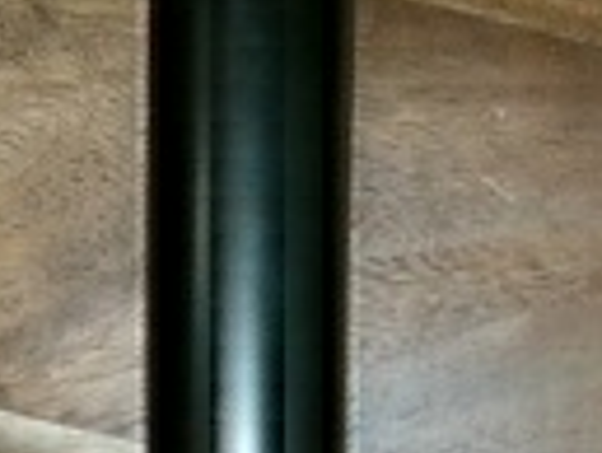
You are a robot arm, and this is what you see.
What's the distance to the point at (x=133, y=109) from the camera position? In cm, please. No need to be exact. Answer in JSON.
=> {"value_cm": 21}
How much distance separates the camera from the point at (x=81, y=207)? In cm, please. No need to be exact. Answer in JSON.
=> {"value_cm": 21}
Determine the distance from the point at (x=21, y=198) to the point at (x=492, y=21). In cm, please. No need to be exact. Answer in JSON.
=> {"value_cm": 7}
How far is the point at (x=487, y=193) away from the point at (x=114, y=226)? In cm, please. No need to be exact. Answer in JSON.
=> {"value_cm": 5}
Say the depth of the point at (x=487, y=193). In cm, please. No need to be exact. Answer in JSON.
=> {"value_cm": 21}
How far away from the viewer does the point at (x=114, y=226) sit? In cm, please. No need to be exact. Answer in JSON.
=> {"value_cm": 21}
Where along the depth axis is the point at (x=21, y=198), counting from the camera? In cm, please. No need to be exact. Answer in JSON.
=> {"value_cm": 21}
